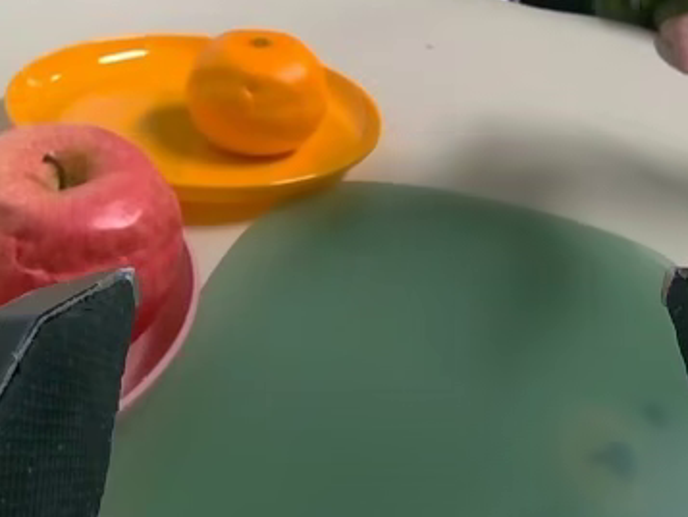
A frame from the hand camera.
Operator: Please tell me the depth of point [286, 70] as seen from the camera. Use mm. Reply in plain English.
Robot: Somewhere near 367 mm.
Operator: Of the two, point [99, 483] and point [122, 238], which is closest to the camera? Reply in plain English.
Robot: Point [99, 483].
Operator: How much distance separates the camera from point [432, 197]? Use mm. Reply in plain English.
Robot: Somewhere near 382 mm.
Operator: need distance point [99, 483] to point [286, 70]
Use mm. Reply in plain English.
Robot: Straight line: 303 mm.
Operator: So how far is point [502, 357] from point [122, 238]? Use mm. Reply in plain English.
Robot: Around 144 mm, point to point.
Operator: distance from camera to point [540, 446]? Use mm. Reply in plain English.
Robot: Estimated at 250 mm.
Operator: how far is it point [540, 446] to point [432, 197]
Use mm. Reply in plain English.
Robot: Around 162 mm.
